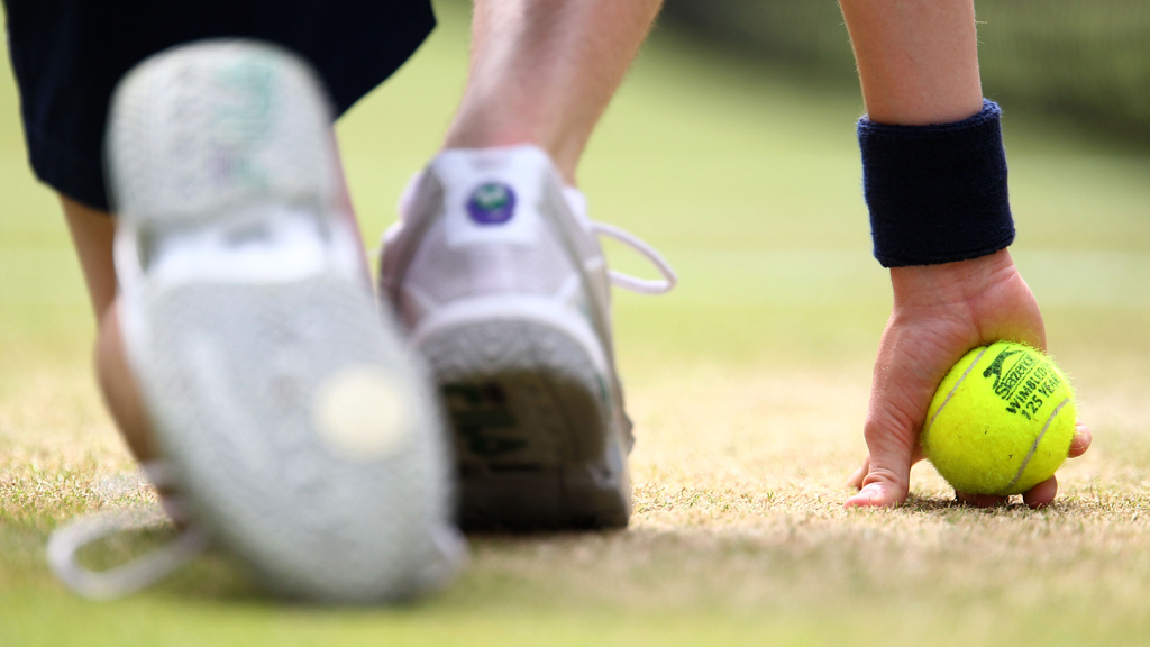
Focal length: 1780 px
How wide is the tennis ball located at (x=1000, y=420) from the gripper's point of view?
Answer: About 2.7 in.
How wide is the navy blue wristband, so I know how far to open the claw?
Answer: 2.8 in, roughly.
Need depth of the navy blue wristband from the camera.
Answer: Estimated at 32.8 in.
